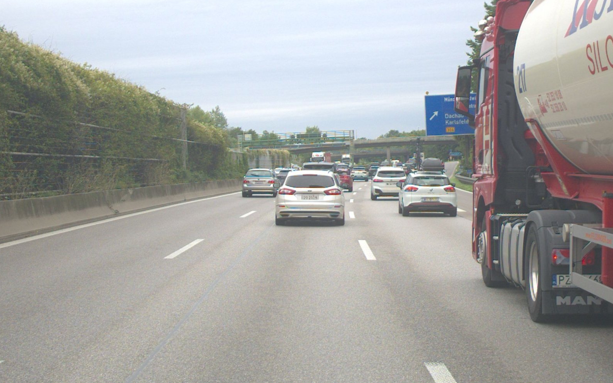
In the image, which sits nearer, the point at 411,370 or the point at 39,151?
the point at 411,370

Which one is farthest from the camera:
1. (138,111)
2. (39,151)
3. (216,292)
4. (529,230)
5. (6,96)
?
(138,111)

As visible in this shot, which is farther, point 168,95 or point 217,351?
point 168,95

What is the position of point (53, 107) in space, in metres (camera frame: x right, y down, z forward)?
(-6.49, -2.13, 34.02)

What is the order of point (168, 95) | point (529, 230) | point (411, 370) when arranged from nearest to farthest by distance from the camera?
point (411, 370) < point (529, 230) < point (168, 95)

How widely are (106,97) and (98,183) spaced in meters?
3.44

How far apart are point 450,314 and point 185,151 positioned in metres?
47.4

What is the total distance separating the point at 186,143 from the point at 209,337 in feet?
171

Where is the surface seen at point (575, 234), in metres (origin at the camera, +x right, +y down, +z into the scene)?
(2.39, 0.38, 11.79)

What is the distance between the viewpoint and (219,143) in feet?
253

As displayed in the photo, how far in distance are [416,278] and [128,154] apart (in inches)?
1189

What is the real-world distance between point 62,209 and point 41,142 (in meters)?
2.02

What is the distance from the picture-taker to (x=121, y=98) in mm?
45442

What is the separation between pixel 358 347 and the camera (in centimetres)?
1127

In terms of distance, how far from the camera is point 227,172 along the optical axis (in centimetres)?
7852

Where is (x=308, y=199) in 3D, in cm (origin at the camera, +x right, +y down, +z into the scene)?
(4, 20, 3317)

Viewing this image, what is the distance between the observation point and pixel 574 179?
14077 mm

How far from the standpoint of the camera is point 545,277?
1298 cm

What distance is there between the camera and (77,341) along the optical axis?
1157 centimetres

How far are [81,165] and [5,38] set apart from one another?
9.70 m

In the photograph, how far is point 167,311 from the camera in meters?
14.0

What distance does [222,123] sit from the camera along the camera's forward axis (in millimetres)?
79074

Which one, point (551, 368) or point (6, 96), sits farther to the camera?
point (6, 96)
